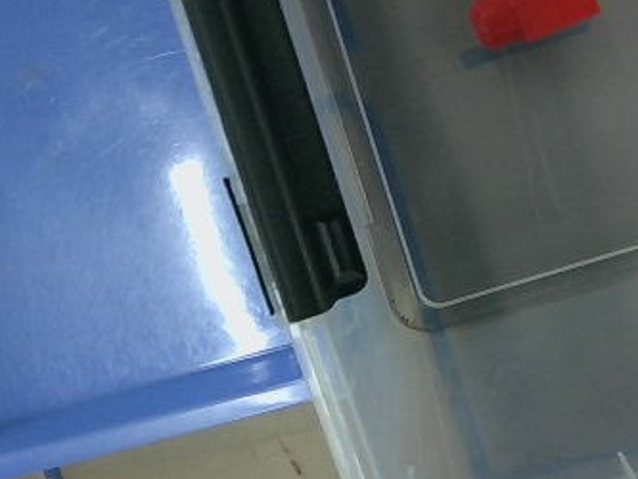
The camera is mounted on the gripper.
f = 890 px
Give the depth of the spot at pixel x=587, y=158 relative to the camera. [centimeters] approx. 47.1 cm
Tell me the distance from the viewpoint to the spot at pixel x=332, y=83. [centimeters] approx. 46.5 cm
Which object has the greater depth, the spot at pixel x=263, y=391 or the spot at pixel x=301, y=250? the spot at pixel x=263, y=391
